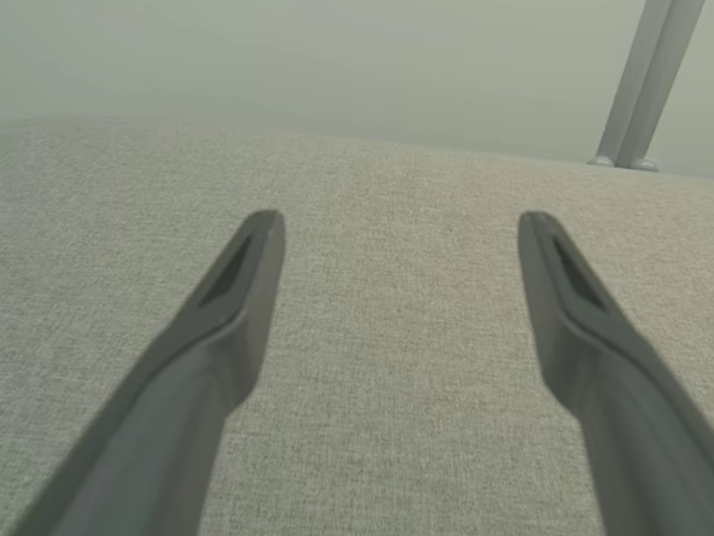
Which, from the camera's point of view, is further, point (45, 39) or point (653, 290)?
point (45, 39)

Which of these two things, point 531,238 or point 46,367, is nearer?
point 531,238

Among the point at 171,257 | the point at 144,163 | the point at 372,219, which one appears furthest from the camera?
the point at 144,163

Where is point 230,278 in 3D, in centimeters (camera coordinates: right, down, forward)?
(-1.9, 0.1, 9.1)

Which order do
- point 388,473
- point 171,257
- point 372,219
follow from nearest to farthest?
point 388,473
point 171,257
point 372,219

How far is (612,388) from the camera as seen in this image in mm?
71

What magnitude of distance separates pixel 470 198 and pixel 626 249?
0.336 feet

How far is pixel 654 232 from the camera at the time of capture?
374mm

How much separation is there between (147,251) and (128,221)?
1.40 inches

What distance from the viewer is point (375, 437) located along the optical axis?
0.243 m

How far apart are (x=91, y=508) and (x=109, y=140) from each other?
419 mm

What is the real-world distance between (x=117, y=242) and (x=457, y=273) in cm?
18.6

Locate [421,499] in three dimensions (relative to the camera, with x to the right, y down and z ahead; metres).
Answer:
(0.025, 0.084, 0.225)

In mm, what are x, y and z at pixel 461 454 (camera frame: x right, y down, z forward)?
(42, 72, 239)

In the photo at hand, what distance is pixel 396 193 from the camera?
39.1 centimetres

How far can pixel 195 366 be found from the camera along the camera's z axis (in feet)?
0.250

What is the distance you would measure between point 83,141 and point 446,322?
1.002 ft

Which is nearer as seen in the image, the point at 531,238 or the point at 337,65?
the point at 531,238

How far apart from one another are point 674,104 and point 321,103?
1.514ft

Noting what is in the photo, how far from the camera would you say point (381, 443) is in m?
0.241

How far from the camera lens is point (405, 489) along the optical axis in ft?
0.746

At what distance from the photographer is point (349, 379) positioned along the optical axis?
26.4cm

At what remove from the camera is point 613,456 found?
0.069 m
